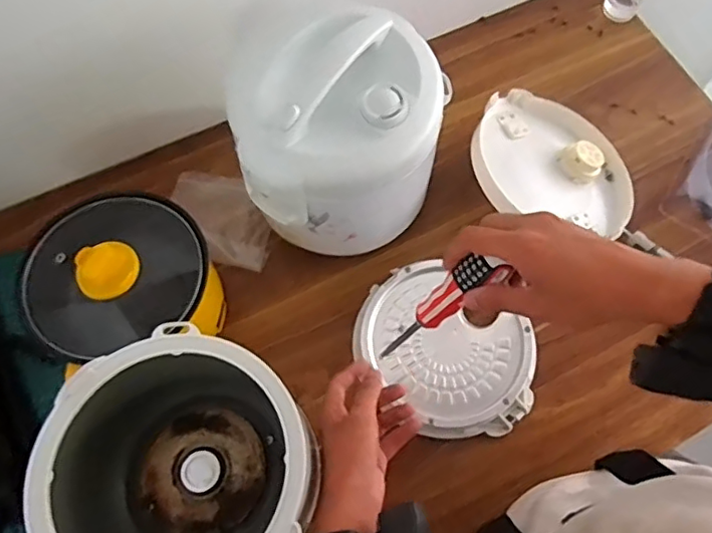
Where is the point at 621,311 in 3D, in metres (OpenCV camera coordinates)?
(0.169, 0.029, 0.368)

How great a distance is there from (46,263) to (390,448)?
37.6 centimetres

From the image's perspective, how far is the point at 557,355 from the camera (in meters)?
0.66

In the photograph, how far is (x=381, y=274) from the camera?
0.69m

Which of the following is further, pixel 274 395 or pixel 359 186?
pixel 359 186

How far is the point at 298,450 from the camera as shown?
0.46m

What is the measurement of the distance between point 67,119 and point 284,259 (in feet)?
0.95

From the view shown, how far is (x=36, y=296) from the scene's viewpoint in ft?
1.87

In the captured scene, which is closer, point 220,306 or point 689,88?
point 220,306

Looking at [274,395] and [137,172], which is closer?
[274,395]

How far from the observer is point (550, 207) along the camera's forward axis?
675 millimetres

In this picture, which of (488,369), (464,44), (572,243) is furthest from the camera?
(464,44)

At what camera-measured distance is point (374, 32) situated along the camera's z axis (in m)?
0.57

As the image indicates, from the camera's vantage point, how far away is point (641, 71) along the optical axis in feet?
2.60

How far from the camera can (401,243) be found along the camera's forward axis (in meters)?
0.70

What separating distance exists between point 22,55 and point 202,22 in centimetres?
21.0

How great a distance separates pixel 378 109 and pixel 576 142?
33.8cm

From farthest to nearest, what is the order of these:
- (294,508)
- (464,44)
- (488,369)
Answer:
(464,44) → (488,369) → (294,508)

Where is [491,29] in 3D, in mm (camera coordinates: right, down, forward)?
(197, -344, 843)

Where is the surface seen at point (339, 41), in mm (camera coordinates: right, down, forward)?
(-15, -216, 564)

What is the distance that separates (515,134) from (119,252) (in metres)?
0.47

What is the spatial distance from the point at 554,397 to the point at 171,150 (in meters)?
0.56

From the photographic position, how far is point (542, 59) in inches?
32.19
